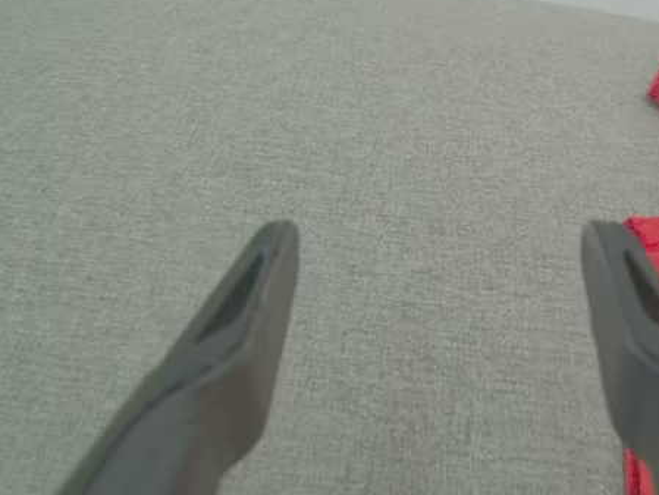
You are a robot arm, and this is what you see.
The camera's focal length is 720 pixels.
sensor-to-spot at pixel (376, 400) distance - 19.9 centimeters
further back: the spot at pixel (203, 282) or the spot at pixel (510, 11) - the spot at pixel (510, 11)
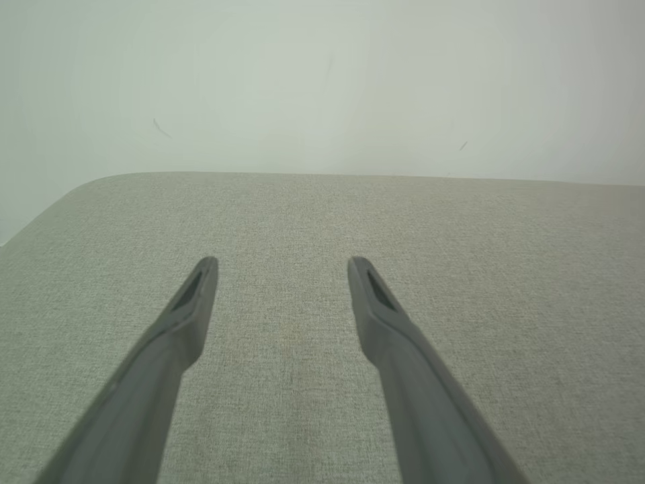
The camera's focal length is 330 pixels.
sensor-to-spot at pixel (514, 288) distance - 27.9 centimeters
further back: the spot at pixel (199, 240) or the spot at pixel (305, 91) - the spot at pixel (305, 91)
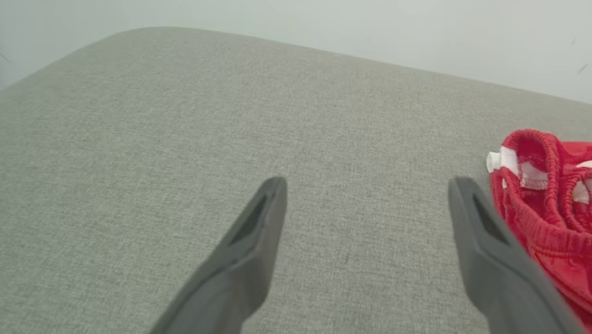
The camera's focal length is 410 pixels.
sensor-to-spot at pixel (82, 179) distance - 26.8 centimeters
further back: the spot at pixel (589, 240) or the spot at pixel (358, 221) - the spot at pixel (358, 221)
